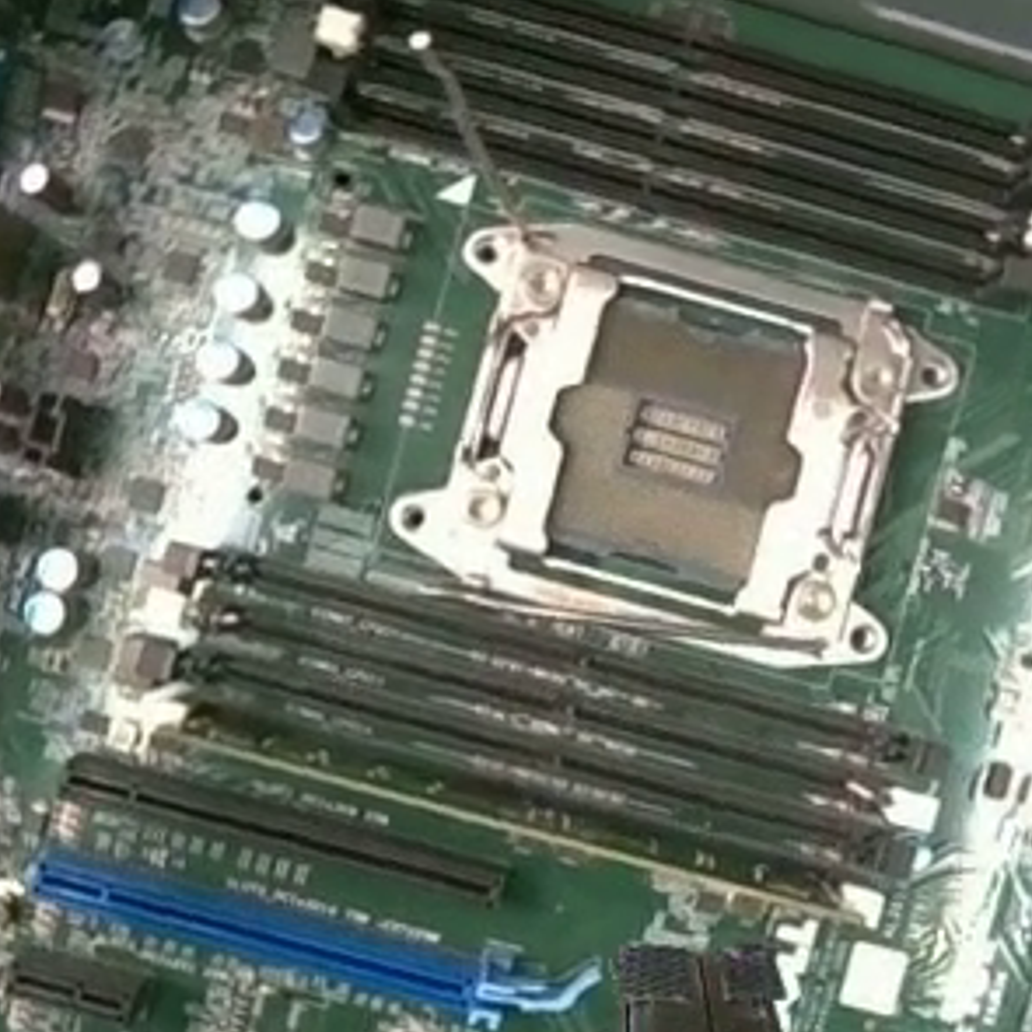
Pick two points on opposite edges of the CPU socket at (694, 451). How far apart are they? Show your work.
Actual size ≈ 8.4 cm
Opposite edges: (473, 395), (879, 498)
Size in pixels = √((879 - 473)² + (498 - 395)²) = 419 px
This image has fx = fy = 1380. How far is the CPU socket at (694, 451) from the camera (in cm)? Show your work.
Distance from the camera = focal length × actual size / size in pixels = 1380 × 8.4 / 419 = 27.7 cm
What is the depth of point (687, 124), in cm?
27.9
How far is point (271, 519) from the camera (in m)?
0.28
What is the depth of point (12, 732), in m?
0.28
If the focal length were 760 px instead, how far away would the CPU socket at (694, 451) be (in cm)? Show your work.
Distance from the camera = focal length × actual size / size in pixels = 760 × 8.4 / 419 = 15.2 cm
